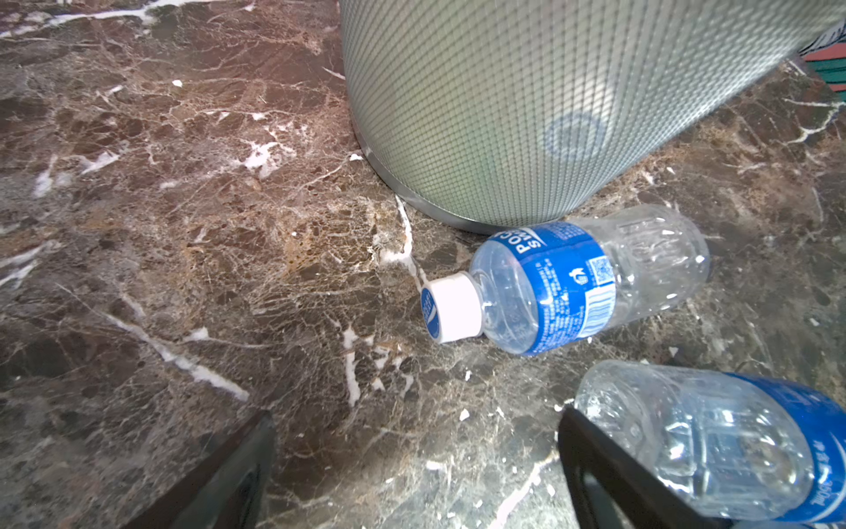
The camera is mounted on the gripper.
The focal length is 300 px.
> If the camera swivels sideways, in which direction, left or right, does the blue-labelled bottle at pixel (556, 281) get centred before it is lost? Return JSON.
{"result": "right"}
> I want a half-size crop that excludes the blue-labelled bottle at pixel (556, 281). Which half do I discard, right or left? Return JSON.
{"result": "right"}
